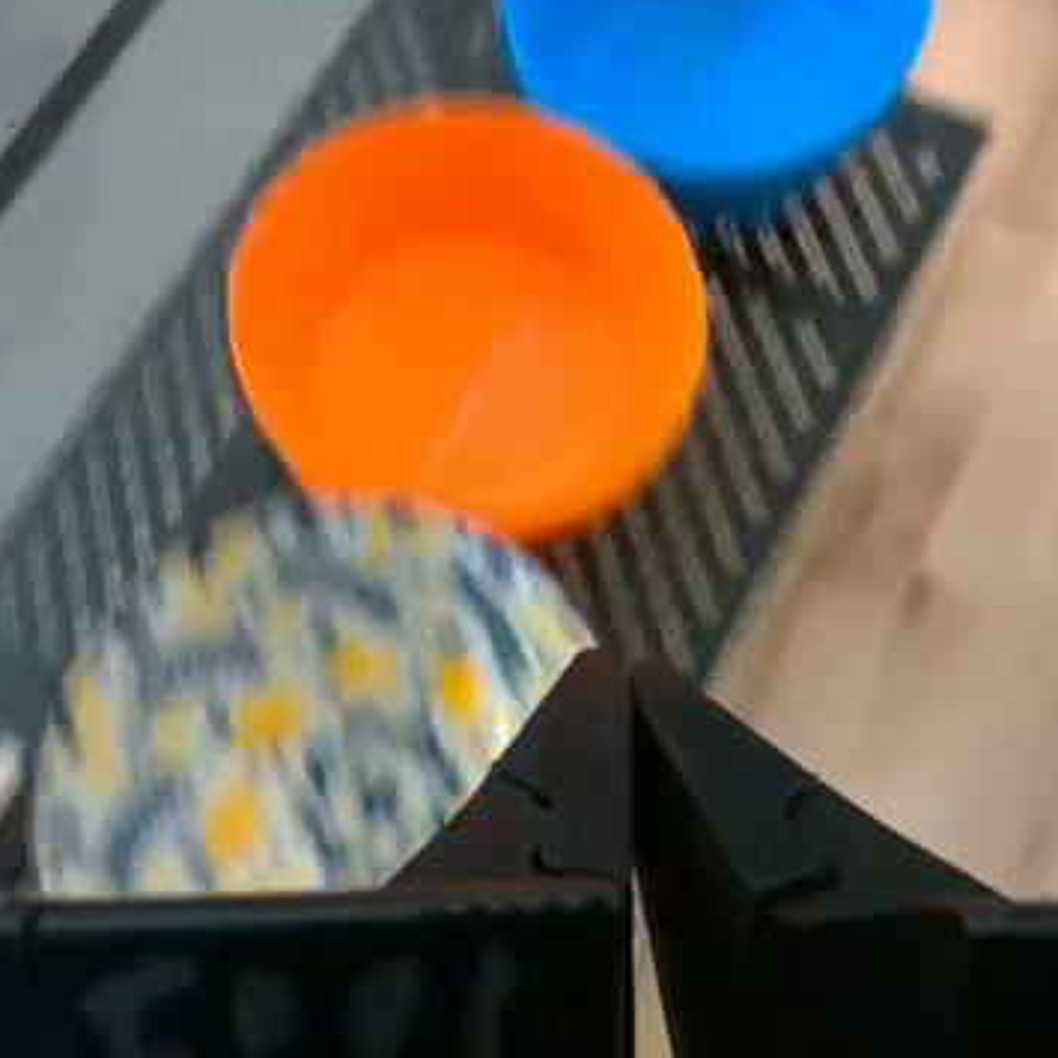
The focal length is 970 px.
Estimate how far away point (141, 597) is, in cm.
20.2
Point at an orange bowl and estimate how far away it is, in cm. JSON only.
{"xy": [469, 287], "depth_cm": 28.4}
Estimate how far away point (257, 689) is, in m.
0.230
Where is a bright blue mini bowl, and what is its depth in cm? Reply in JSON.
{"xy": [734, 78], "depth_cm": 30.0}
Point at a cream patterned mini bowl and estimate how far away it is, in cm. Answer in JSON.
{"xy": [305, 689], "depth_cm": 23.4}
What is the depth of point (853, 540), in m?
0.411
